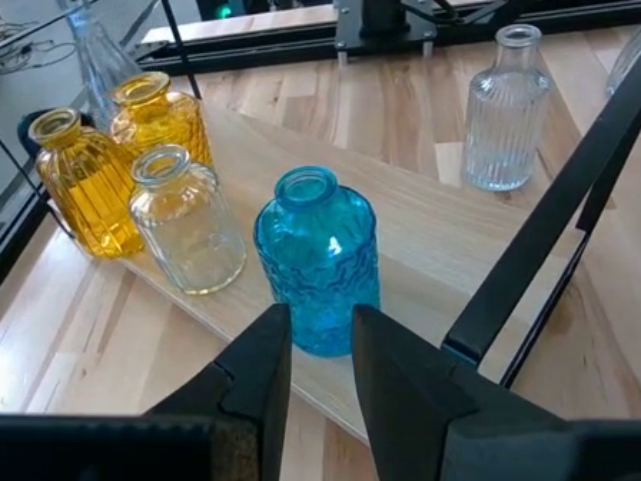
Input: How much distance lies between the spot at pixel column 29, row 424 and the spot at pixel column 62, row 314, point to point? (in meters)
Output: 0.407 meters
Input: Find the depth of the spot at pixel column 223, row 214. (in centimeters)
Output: 30.0 centimeters
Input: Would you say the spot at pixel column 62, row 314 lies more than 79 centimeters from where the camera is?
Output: no
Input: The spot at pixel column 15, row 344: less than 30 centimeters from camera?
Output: no
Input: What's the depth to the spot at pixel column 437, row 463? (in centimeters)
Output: 6.3 centimeters
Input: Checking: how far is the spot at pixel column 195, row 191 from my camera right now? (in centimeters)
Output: 27.8 centimeters
